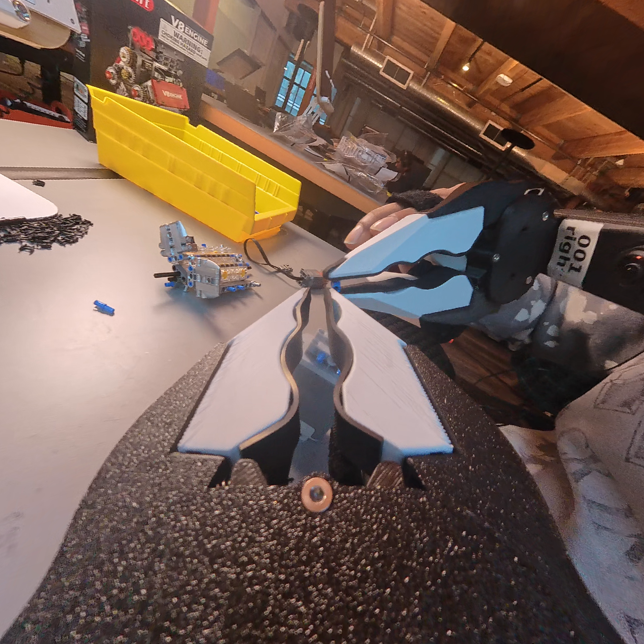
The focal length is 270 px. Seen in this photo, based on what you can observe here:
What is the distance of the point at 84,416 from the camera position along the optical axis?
0.556ft

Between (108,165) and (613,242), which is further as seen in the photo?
(108,165)

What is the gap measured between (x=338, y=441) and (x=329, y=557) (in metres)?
0.035

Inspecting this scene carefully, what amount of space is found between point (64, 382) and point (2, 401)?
0.089 feet

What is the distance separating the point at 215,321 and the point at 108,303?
9.1cm

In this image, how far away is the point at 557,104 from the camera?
4.591m

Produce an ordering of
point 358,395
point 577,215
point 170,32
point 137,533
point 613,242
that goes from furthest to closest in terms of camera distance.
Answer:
point 170,32, point 577,215, point 613,242, point 358,395, point 137,533

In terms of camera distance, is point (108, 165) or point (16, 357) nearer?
point (16, 357)

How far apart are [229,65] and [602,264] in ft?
12.138

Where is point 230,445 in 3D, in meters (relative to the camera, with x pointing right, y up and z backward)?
(-0.022, -0.029, -0.065)

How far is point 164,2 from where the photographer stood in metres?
0.450

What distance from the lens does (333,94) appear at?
1.092 meters

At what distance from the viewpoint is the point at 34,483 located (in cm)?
13.7

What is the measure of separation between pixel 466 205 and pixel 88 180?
50.0cm

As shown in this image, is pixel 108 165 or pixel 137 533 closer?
pixel 137 533

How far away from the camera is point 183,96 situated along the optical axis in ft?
1.816

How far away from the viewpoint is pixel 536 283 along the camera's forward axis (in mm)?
323

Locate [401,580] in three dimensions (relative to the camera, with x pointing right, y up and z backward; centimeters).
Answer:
(1.2, -4.0, -4.2)

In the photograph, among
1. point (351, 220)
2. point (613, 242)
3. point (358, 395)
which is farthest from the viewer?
point (351, 220)

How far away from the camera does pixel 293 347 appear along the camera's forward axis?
9.9 cm

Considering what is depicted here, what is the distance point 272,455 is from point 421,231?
5.45 inches

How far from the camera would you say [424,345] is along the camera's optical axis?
1.448 ft

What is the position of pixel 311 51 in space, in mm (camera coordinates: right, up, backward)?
(-180, 4625, -4686)
